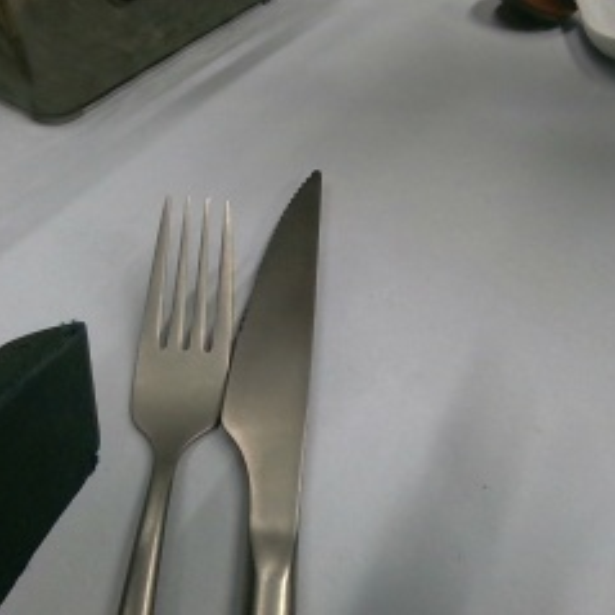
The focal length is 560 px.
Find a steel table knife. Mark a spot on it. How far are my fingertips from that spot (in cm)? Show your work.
Where the fingertips would meet: at (364, 343), depth: about 11.4 cm
Steel table knife: at (266, 402), depth: about 14.1 cm
Ahead = object depth - fingertip depth = 14.1 - 11.4 = 2.7 cm
Right of the fingertips: about -2.2 cm
Down from the fingertips: about 1.7 cm
Straight-line distance = sqrt(ahead^2 + right^2 + down^2) = sqrt(2.7^2 + (-2.2)^2 + 1.7^2) = 3.9 cm
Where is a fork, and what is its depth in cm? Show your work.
Position in the image: (181, 366)
Edge pixels: (133, 402), (217, 413)
Apparent size = sqrt((217 - 133)^2 + (413 - 402)^2) = 85 px
Real size: about 2.1 cm
Depth = focal length * real size / apparent size = 560 * 2.1 / 85 = 13.8 cm
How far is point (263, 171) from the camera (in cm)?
20.0
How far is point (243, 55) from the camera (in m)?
0.25
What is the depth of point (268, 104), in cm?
22.5
